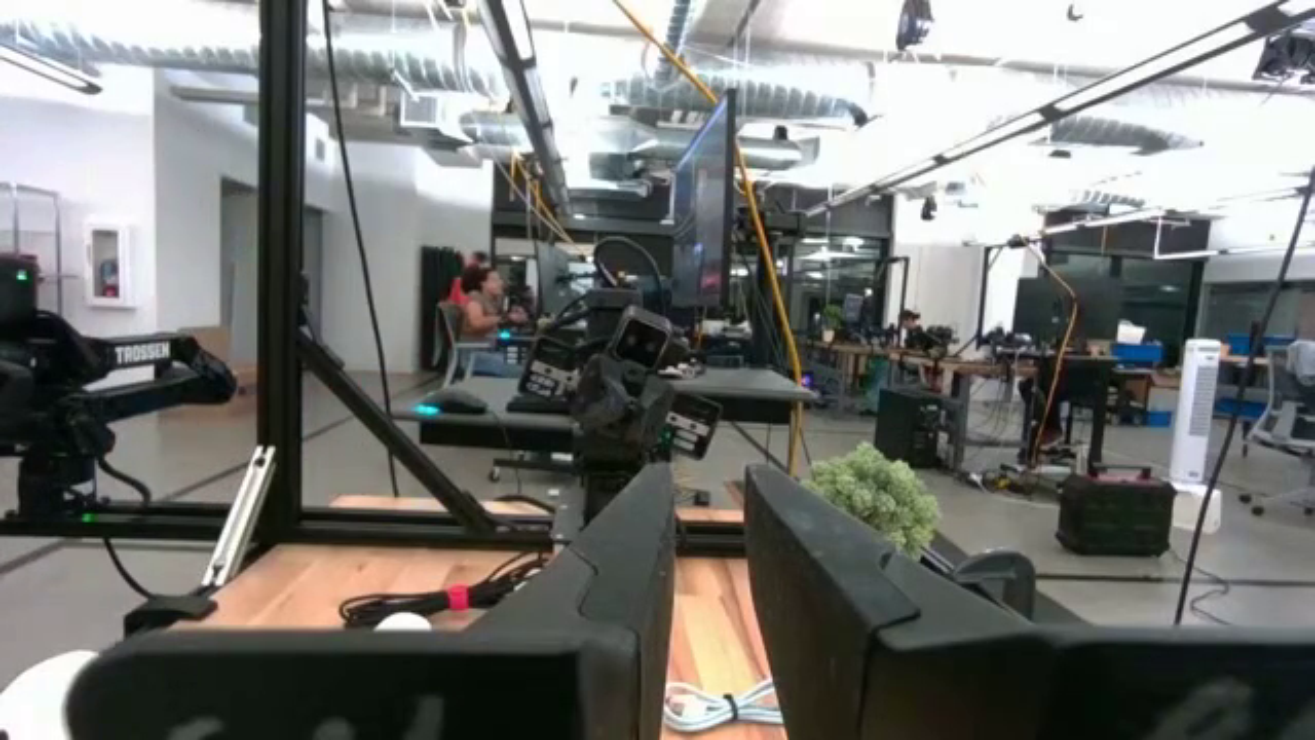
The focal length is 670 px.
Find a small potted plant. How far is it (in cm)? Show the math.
Pixel: (870, 484)
Endpoints: (833, 459), (933, 527)
Apparent size = √((933 - 833)² + (527 - 459)²) = 121 px
Actual size ≈ 11.7 cm
Depth = focal length × actual size / apparent size = 670 × 11.7 / 121 = 64.8 cm
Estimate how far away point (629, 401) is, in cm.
59.5
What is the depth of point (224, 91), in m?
4.856
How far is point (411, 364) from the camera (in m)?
5.516
